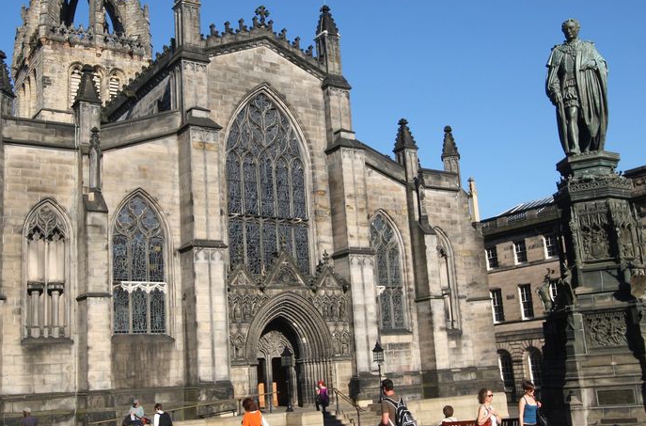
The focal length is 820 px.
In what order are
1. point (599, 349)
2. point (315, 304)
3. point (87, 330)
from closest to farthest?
point (599, 349) < point (87, 330) < point (315, 304)

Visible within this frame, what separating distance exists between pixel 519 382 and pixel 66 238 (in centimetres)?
3238

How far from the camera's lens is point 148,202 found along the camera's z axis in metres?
28.5

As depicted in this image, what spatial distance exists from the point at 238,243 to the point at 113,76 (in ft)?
72.0

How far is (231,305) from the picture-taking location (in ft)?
93.3

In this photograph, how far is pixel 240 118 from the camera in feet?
104

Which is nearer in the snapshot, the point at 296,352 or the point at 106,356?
the point at 106,356

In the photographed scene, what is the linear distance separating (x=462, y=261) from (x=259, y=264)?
10.0 m

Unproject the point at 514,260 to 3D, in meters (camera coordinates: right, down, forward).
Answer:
(11.87, 2.90, 51.75)

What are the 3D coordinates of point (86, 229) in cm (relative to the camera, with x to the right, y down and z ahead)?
(-754, 54, 2594)

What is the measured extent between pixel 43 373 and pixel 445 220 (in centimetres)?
1834

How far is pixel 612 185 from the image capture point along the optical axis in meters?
14.8

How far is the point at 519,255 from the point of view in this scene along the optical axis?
5147 cm

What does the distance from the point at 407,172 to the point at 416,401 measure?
35.1ft

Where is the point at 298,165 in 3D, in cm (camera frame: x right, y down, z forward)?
(-99, -189, 3295)

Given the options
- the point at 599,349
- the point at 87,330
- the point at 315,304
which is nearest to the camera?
the point at 599,349

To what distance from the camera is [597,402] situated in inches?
549

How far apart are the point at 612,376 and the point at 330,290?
17.7 metres

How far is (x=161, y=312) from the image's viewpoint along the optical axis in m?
28.0

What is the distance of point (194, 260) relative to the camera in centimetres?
2771

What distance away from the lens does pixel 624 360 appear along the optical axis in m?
14.0

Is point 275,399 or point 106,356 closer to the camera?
point 106,356

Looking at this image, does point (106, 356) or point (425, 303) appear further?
point (425, 303)
